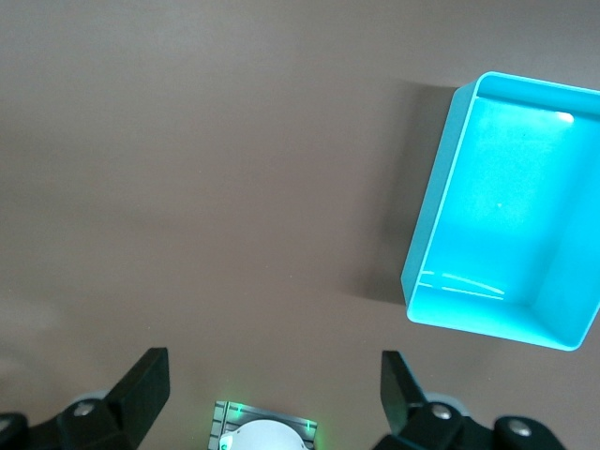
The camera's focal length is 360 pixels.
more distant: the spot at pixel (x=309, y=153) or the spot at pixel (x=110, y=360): the spot at pixel (x=110, y=360)
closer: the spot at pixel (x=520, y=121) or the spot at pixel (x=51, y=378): the spot at pixel (x=520, y=121)
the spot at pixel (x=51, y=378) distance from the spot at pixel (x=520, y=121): 92.1 centimetres
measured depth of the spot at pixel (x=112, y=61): 51.2 centimetres
